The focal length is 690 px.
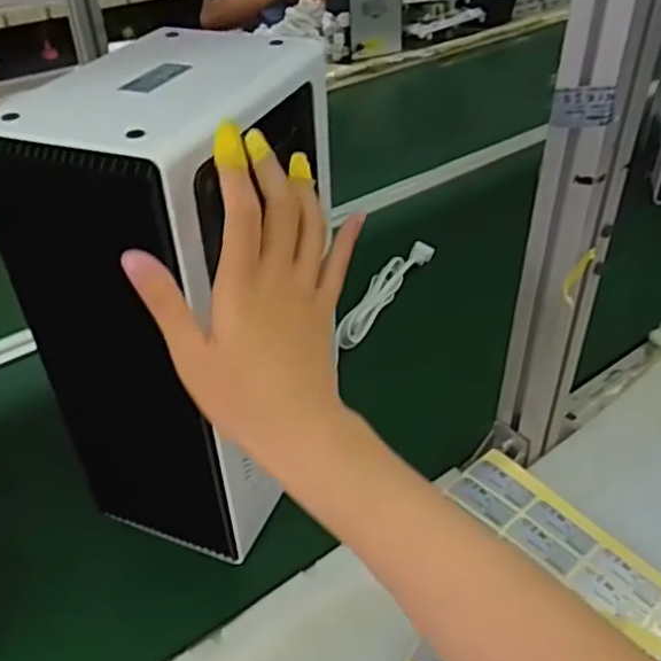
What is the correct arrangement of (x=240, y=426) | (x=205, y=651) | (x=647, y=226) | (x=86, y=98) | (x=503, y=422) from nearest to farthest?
(x=240, y=426)
(x=86, y=98)
(x=205, y=651)
(x=503, y=422)
(x=647, y=226)

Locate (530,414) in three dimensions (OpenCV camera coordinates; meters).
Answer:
(0.167, 0.070, 0.584)

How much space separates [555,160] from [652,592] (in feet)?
1.031

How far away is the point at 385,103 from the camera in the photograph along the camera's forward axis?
1509mm

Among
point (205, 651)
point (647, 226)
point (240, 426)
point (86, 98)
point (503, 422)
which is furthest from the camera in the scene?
point (647, 226)

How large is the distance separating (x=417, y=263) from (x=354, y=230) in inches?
18.24

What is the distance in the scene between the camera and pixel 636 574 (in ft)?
1.683

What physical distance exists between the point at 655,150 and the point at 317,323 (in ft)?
2.820

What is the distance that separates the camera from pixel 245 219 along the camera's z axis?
34.2 cm

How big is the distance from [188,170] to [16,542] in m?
0.444

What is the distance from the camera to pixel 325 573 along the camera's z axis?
51.7 centimetres

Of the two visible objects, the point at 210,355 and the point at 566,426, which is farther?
the point at 566,426

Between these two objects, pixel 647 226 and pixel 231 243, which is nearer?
pixel 231 243

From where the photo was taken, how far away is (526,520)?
543mm

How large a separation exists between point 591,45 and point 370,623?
399 mm

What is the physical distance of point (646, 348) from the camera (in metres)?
0.729

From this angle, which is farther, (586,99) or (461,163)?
(461,163)

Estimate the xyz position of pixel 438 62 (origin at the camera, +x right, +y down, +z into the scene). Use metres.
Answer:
(0.234, -0.580, 1.508)

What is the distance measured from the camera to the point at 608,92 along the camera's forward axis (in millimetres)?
411

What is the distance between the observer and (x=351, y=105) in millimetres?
1490

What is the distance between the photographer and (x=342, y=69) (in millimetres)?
1432

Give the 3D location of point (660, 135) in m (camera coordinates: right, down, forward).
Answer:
(0.485, -0.286, 1.031)

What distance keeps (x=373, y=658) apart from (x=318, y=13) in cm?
136.9
